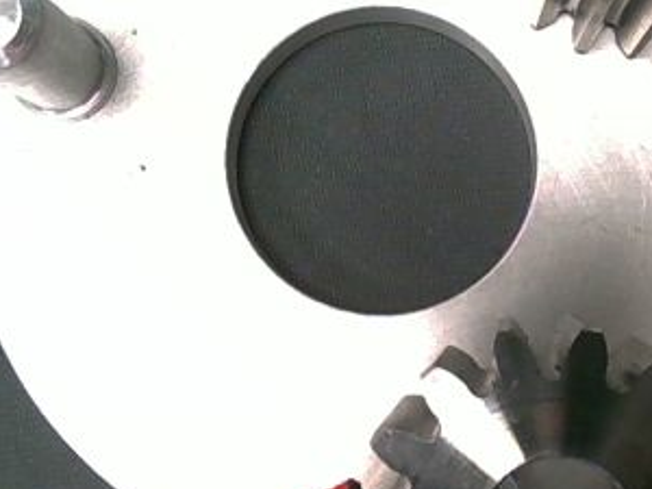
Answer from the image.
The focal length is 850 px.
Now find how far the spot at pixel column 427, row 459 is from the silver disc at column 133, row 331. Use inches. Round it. Approx. 3 inches.
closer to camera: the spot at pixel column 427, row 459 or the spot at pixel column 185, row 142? The spot at pixel column 427, row 459.
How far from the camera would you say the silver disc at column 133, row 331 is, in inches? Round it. Approx. 6 inches.
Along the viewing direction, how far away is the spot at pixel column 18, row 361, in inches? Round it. Approx. 6 inches.
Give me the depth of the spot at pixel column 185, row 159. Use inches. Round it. Approx. 6 inches.
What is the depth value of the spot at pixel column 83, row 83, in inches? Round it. Approx. 6 inches.
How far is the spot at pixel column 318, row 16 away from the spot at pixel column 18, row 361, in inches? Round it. Approx. 3 inches.
